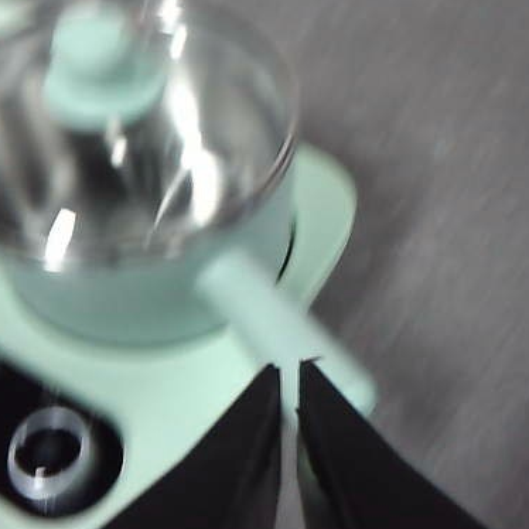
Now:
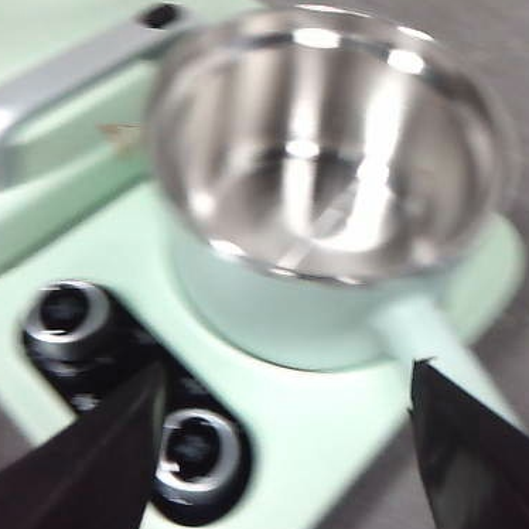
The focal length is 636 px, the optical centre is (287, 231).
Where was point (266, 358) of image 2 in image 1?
[125, 343]
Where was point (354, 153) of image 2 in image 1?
[171, 138]
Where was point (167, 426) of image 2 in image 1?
[24, 433]
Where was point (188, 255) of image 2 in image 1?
[8, 264]
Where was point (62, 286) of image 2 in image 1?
out of view
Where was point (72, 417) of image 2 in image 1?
out of view
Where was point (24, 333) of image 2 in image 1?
out of view
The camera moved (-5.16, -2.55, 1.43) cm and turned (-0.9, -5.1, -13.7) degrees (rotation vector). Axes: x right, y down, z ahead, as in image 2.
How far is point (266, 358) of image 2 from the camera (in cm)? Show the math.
Same point in image 1: (125, 343)
Lens distortion: small
With the camera's turn undone = (125, 343) rotated by (0.9, 5.1, 13.7) degrees = (164, 297)
Parallax in x = 164 - 266 = -102 px
Pixels from centre = 164 - 287 = -123 px
Depth = (focal length * move right - pixels from centre * move ahead) / parallax = (636 * (-5.16) - (-123) * 1.43) / (-102) = (-3281.76 - (-175.89)) / (-102) = -3105.87 / (-102) = 30.4 cm
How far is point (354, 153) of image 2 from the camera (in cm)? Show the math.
Same point in image 1: (171, 138)
Lens distortion: small
With the camera's turn undone = (171, 138) rotated by (0.9, 5.1, 13.7) degrees = (254, 111)
Parallax in x = 254 - 354 = -100 px
Pixels from centre = 254 - 287 = -33 px
Depth = (focal length * move right - pixels from centre * move ahead) / parallax = (636 * (-5.16) - (-33) * 1.43) / (-100) = (-3281.76 - (-47.19)) / (-100) = -3234.57 / (-100) = 32.3 cm
